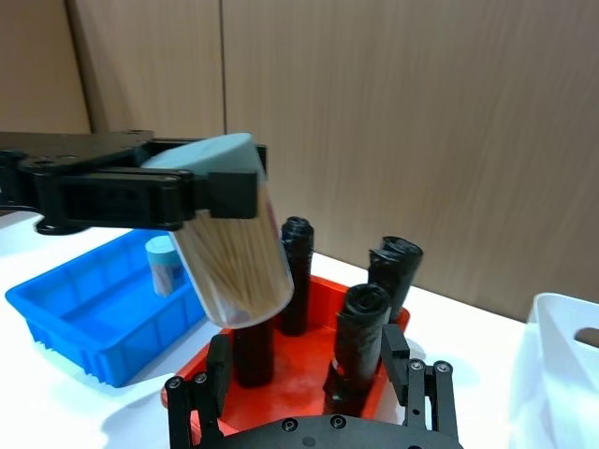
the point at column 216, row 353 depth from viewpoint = 6 inches
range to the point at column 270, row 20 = 22 inches
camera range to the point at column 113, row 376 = 15 inches
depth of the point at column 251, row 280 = 7 inches
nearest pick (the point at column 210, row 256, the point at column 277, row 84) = the point at column 210, row 256
